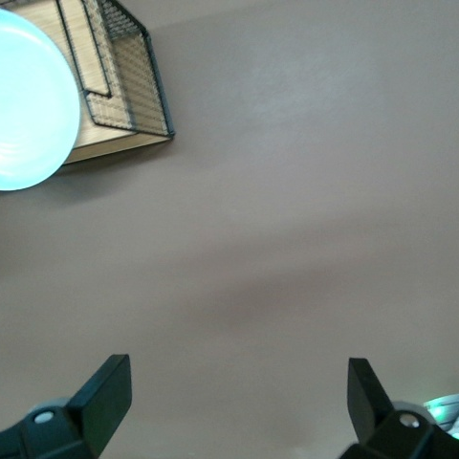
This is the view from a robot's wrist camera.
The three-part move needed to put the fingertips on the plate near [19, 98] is 10.3 in to the left, 7.0 in up and 10.5 in forward.
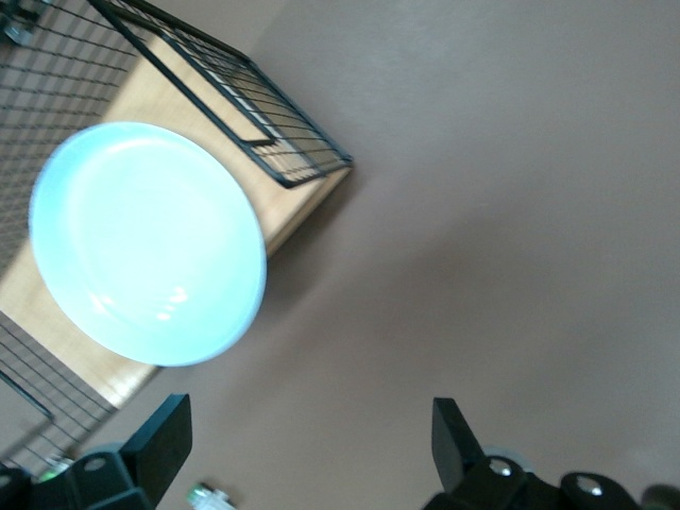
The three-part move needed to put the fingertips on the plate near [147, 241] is 5.5 in to the left, 2.1 in up and 6.5 in forward.
